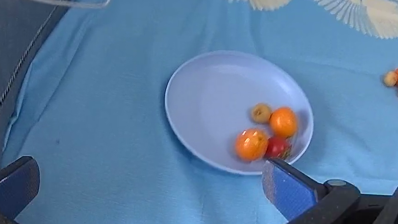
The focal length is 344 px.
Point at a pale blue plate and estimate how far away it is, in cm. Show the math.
Location: (209, 92)
Edge pixels: (170, 77), (306, 149)
Size in the image = sqrt((306 - 170)^2 + (149 - 77)^2) = 154 px
True size: about 19.3 cm
Depth = focal length * true size / size in the image = 344 * 19.3 / 154 = 43.1 cm
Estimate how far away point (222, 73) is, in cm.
47.1
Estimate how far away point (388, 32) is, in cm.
58.4
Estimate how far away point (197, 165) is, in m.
0.375
